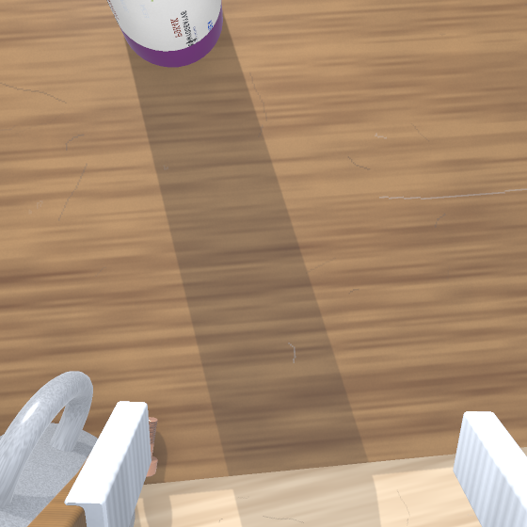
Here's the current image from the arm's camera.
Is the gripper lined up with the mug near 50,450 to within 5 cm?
No
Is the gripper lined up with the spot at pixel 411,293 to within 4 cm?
No
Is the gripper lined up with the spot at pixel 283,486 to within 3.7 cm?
No
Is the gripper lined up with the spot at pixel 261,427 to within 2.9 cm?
No
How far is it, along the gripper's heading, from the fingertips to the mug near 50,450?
5.5 cm
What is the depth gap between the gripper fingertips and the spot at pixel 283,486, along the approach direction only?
7.9 cm
